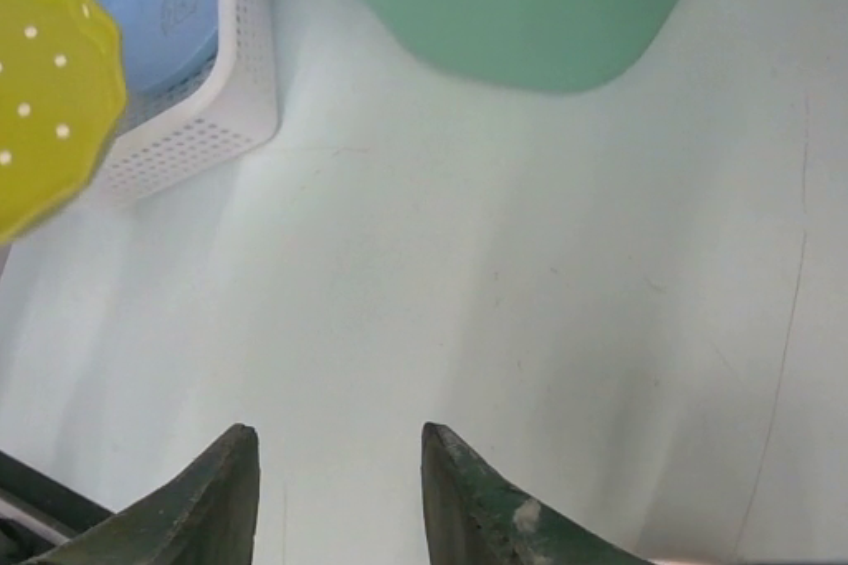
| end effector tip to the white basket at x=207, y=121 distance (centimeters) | 38.4 |
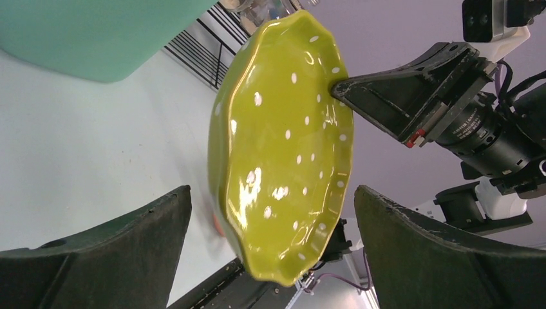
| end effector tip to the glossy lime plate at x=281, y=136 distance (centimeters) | 6.2 |
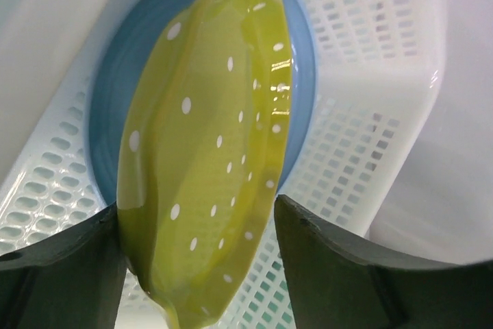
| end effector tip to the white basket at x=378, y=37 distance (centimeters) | 18.4 |
